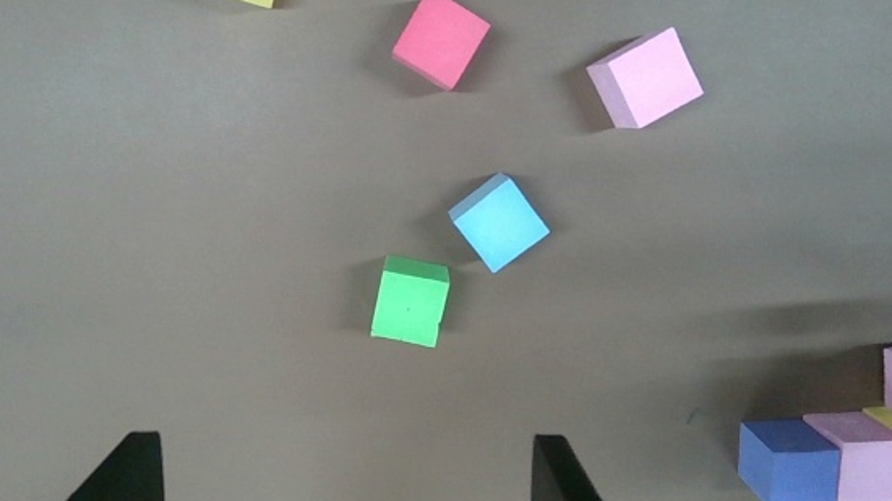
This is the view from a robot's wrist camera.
Operator: If you reflected this image in a mirror held along its bottom edge, would the reflection show the green cube seen at (x=415, y=287) to the right or left of the pink foam cube seen at (x=870, y=471)?
Robot: left
Operator: If the robot exchanged the positions of the light blue cube seen at (x=495, y=218) and the pink foam cube seen at (x=870, y=471), would the pink foam cube seen at (x=870, y=471) appear on the right or left of the light blue cube seen at (x=495, y=218)?
Robot: left
